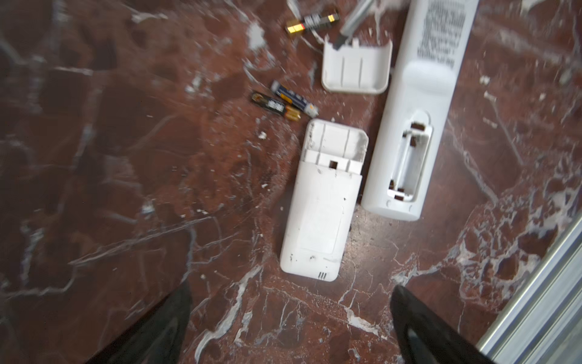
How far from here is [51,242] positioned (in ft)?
0.627

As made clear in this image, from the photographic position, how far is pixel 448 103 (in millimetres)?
165

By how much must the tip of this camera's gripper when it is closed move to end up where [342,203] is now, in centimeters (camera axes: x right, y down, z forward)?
(4.5, -3.3, 8.0)

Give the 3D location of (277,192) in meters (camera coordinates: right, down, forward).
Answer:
(-0.011, 0.009, 0.190)

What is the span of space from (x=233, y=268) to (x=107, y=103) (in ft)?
0.582

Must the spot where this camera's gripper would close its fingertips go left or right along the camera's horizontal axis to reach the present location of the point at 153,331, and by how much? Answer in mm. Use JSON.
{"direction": "left", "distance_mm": 47}

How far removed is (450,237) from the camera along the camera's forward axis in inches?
7.75

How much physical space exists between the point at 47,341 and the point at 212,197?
21.6 cm

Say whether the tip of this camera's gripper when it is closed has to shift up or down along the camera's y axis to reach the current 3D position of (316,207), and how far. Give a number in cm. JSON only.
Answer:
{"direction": "up", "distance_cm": 3.0}

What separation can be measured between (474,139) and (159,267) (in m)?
0.315

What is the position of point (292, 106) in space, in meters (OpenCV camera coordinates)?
(0.003, -0.062, 0.180)

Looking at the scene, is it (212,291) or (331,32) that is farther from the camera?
(212,291)

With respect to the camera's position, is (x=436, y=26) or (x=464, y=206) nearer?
(x=436, y=26)

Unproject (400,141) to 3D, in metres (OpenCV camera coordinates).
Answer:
(0.091, -0.031, 0.169)

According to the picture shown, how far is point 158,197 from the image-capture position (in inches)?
7.41

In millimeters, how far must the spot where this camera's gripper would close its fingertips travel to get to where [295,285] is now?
114

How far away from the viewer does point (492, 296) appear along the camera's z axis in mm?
204

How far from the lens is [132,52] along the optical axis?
17.5 centimetres

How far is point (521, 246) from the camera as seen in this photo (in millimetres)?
199

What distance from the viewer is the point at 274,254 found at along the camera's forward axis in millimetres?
196

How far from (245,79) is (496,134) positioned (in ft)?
0.763

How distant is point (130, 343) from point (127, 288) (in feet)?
0.583

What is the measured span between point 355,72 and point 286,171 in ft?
0.329

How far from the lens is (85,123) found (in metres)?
0.180
